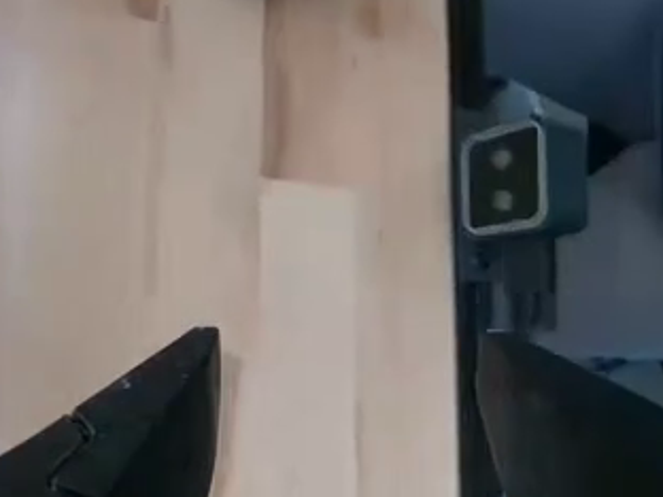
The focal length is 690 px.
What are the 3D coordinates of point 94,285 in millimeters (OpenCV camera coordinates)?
(-84, 13, 239)

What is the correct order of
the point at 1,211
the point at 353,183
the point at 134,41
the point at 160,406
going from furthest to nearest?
the point at 353,183 > the point at 134,41 > the point at 1,211 > the point at 160,406

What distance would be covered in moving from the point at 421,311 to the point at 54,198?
16.0cm

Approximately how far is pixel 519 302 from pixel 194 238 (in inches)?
5.46

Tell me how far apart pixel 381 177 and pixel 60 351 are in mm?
152

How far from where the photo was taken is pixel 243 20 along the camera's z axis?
0.282 meters

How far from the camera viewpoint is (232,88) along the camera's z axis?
0.902ft

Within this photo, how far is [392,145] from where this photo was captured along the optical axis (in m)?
0.309

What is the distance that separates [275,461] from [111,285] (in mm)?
92

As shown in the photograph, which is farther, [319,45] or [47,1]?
[319,45]

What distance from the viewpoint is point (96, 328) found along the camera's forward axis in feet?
0.780

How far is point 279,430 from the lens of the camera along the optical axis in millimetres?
266

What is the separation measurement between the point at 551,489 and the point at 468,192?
0.233m

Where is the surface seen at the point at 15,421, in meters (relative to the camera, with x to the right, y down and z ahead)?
(-0.105, 0.058, 0.221)

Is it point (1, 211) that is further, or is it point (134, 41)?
point (134, 41)

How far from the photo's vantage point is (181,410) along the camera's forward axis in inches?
3.16

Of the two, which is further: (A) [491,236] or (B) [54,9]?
(A) [491,236]

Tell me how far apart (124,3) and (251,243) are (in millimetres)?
104

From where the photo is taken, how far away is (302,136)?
0.288 meters

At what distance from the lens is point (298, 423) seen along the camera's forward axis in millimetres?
271

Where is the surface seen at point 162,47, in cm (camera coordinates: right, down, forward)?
(-6.6, -7.8, 26.3)

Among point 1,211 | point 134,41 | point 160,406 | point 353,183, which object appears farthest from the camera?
point 353,183

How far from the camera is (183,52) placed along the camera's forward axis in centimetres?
26.7
